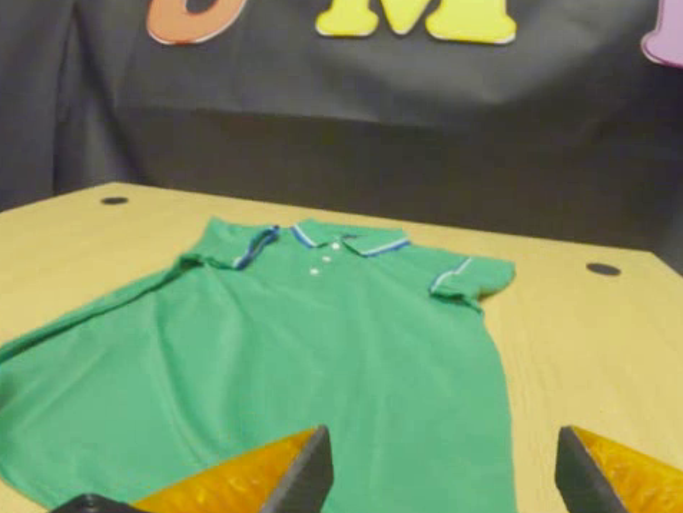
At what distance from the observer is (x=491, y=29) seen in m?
0.631

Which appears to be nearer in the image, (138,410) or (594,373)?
(138,410)

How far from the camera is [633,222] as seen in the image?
679 mm

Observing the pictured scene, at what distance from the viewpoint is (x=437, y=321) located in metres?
0.427

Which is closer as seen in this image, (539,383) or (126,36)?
(539,383)

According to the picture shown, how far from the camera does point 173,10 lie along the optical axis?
2.635 feet

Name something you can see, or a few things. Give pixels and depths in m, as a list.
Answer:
- shirt (291,383): 0.326 m

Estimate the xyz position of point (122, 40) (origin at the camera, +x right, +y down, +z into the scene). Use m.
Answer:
(-0.534, -0.526, 0.846)

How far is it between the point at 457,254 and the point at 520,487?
44.3 centimetres

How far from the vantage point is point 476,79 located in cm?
66.1

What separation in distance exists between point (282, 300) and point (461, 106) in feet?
1.517

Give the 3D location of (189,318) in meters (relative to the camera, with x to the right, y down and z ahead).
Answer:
(-0.142, 0.064, 0.404)

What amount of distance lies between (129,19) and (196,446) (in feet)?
3.339

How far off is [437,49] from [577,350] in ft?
1.892

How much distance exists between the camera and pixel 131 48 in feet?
2.787

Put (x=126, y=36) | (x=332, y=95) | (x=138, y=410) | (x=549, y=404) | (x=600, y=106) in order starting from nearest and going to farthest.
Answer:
1. (x=138, y=410)
2. (x=549, y=404)
3. (x=600, y=106)
4. (x=332, y=95)
5. (x=126, y=36)

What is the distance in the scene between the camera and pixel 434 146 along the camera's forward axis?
2.378ft

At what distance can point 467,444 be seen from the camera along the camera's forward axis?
261 mm
